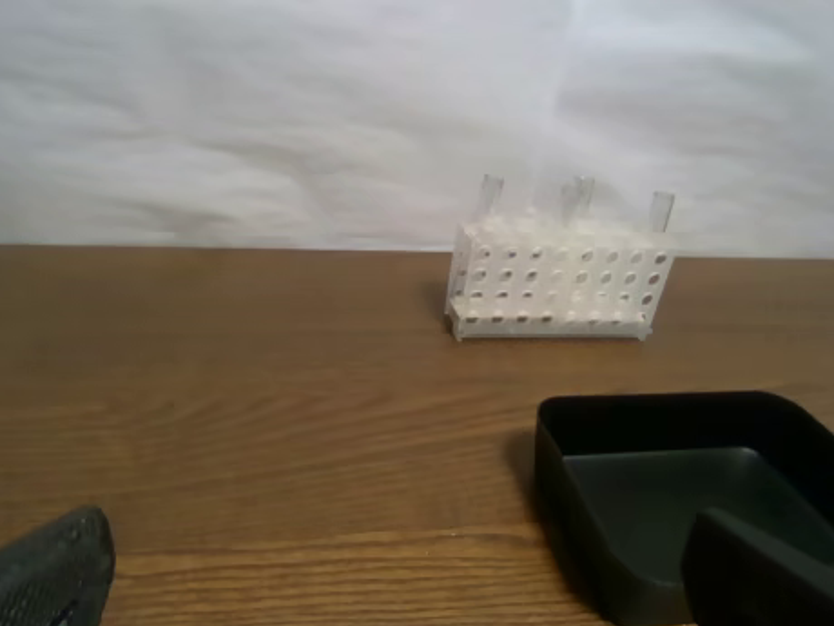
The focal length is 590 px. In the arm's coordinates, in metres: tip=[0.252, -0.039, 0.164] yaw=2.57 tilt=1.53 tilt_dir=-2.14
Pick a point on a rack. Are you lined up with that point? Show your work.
Rack: pixel (559, 283)
Where the gripper would land, going straight down: below the image
Offset right in the image ~ 0.134 m
Offset up in the image ~ 0.381 m
Image right, in the arm's axes = (cos(yaw), sin(yaw)) = (cos(2.57), sin(2.57)) = (-0.841, 0.541)
Image up, in the arm's axes = (-sin(yaw), cos(yaw)) = (-0.541, -0.841)
Move = offset right * image right + offset up * image up = 0.134 * (-0.841, 0.541) + 0.381 * (-0.541, -0.841) = (-0.319, -0.248) m
Target = tip + move = (0.252, -0.039) + (-0.319, -0.248) = (-0.067, -0.287) m
Distance to move = sqrt((-0.319)**2 + (-0.248)**2) = 0.404 m
Lined up (within 0.02 m)? 0.404 >= 0.02, so no
